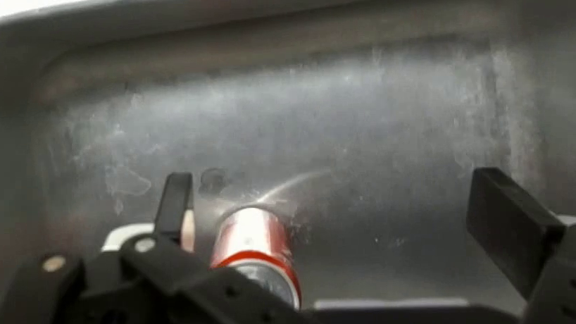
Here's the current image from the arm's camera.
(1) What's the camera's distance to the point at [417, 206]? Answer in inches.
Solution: About 14.9 inches.
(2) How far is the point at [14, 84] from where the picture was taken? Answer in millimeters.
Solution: About 293 millimeters.
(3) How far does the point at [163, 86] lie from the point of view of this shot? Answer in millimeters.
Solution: About 355 millimeters.
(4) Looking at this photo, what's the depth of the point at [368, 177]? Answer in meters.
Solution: About 0.375 meters.
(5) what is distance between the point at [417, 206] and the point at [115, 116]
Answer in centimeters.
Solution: About 22.4 centimeters.
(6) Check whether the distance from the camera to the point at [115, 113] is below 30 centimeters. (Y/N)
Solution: N.
